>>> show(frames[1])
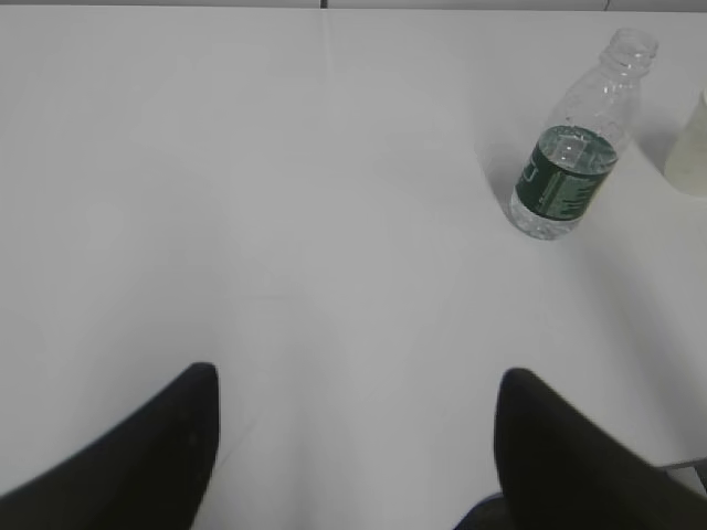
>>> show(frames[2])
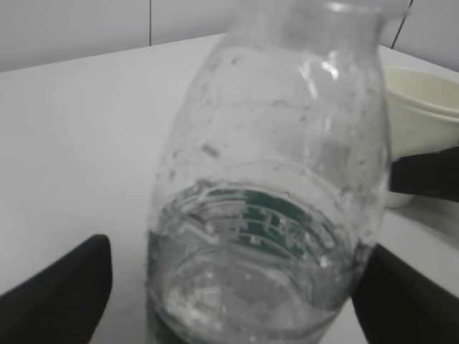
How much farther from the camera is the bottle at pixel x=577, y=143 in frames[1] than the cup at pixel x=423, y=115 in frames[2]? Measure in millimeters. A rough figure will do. 182mm
